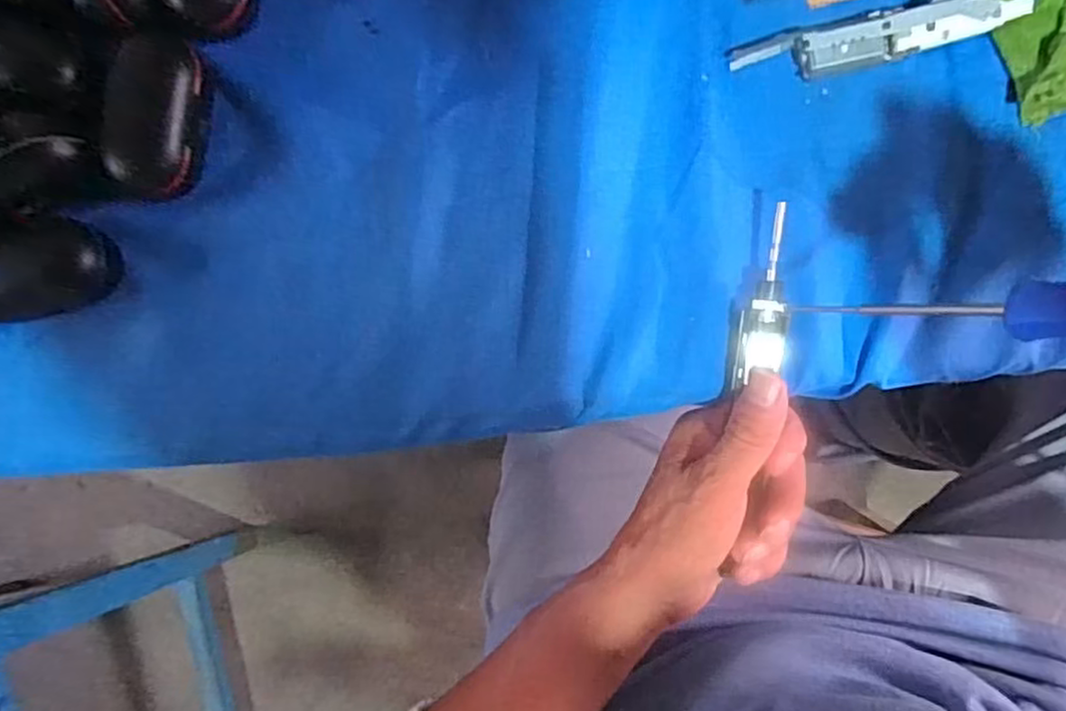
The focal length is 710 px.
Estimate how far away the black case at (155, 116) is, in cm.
30.6
